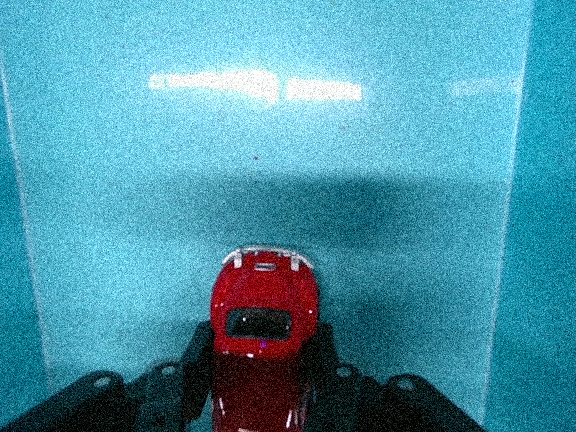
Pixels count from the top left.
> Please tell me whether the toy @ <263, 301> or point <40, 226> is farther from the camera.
point <40, 226>
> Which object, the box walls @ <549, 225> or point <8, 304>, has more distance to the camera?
point <8, 304>
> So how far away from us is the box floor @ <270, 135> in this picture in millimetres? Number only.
149
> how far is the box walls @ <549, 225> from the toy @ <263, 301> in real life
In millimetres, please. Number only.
109
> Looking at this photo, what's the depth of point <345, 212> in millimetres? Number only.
154
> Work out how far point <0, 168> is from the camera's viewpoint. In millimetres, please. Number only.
150
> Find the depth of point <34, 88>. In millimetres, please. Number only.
149
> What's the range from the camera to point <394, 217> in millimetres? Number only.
154
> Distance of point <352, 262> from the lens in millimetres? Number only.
158
